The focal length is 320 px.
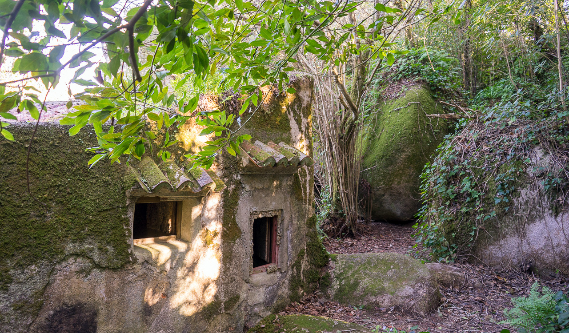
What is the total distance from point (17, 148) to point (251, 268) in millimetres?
2771

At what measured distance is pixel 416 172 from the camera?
26.1 ft

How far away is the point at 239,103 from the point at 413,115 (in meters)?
5.67

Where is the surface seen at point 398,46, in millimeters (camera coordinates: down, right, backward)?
(-3625, 3437, -9625)

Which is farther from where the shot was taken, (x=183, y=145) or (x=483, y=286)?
(x=483, y=286)

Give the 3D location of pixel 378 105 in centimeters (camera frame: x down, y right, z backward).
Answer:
(-177, 274, -925)

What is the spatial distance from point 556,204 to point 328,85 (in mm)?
4485

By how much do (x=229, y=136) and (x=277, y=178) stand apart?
95.9 inches

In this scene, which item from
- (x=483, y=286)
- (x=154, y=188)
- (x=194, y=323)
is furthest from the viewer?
(x=483, y=286)

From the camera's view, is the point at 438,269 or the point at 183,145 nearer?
the point at 183,145

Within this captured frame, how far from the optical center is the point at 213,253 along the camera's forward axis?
3762mm

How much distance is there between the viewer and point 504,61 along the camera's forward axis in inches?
306

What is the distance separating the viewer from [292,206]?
4684mm

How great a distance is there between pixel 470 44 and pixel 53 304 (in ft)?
30.9

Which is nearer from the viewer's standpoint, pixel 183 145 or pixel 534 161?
pixel 183 145

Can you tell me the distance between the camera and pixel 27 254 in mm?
2631

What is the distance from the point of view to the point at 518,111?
5168 millimetres

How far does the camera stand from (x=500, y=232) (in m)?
4.89

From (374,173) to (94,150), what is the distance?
7.22 m

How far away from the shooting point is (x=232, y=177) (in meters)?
4.02

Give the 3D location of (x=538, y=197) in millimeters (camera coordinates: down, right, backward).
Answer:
(458, 3704, -4664)

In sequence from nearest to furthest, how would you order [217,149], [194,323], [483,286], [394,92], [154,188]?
1. [217,149]
2. [154,188]
3. [194,323]
4. [483,286]
5. [394,92]

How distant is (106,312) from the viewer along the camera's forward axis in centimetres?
295
